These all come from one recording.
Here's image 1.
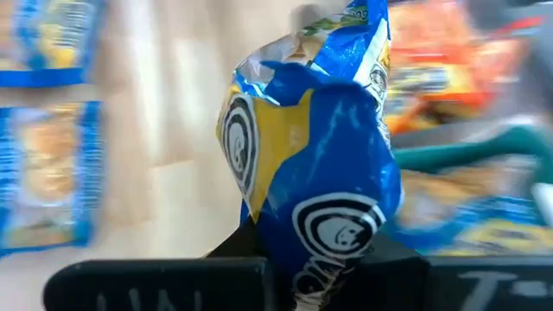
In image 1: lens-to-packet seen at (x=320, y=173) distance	5.6 cm.
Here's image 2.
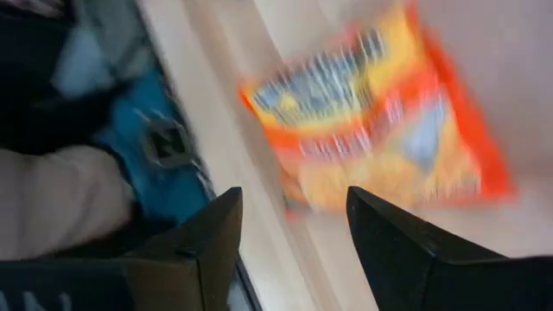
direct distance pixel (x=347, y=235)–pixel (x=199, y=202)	17.4 cm.
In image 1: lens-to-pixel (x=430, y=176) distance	23.2 cm.
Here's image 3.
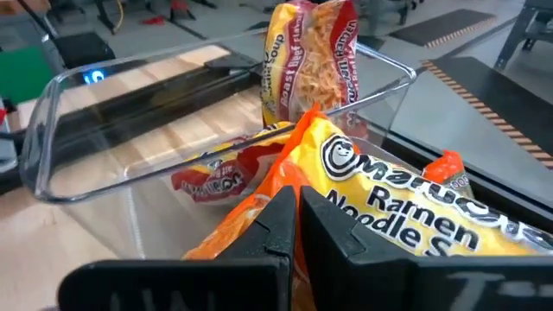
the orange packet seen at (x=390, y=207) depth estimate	10.2 cm.
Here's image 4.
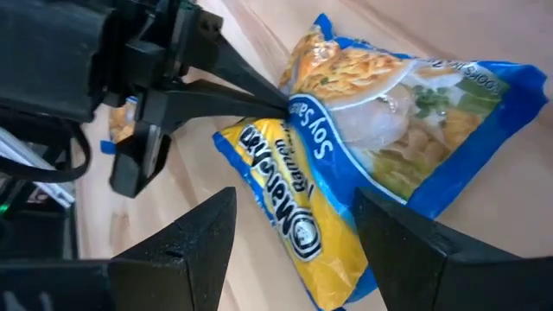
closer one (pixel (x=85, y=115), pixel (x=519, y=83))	Pixel (x=519, y=83).
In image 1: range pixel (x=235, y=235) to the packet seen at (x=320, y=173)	2.8 cm.
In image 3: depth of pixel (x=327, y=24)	21.8 cm.
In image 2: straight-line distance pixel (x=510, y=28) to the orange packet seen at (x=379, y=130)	8.1 cm.
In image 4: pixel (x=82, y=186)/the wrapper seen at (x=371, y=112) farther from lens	Pixel (x=82, y=186).
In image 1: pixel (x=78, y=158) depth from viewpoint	23.3 cm.
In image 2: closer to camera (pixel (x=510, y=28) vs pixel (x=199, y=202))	Pixel (x=510, y=28).
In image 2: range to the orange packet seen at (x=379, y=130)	16.2 cm.
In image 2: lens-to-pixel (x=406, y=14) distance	15.0 cm.
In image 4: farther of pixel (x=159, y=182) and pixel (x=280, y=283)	Pixel (x=159, y=182).
